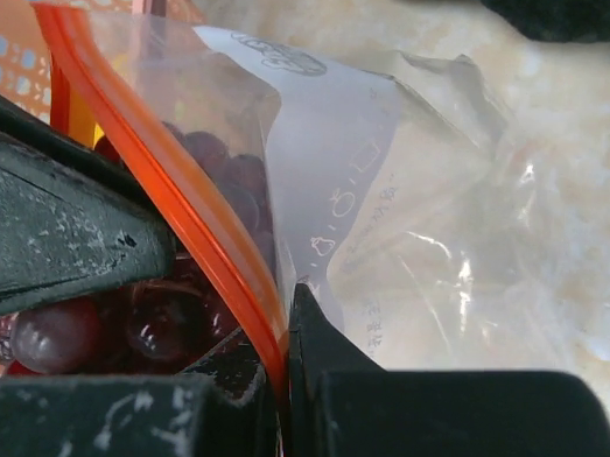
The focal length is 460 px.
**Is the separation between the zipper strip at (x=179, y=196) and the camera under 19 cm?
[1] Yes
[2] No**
1

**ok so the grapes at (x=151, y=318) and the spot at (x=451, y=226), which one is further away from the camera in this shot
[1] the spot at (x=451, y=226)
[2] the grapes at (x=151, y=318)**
1

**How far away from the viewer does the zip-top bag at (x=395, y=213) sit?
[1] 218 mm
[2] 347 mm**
2

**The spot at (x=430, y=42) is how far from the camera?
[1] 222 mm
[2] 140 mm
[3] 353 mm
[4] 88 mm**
3

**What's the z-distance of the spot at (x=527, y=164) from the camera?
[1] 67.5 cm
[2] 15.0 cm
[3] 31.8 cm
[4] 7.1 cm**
3

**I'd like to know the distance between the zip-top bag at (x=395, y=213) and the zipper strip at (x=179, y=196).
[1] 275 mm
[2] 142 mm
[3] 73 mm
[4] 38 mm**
1

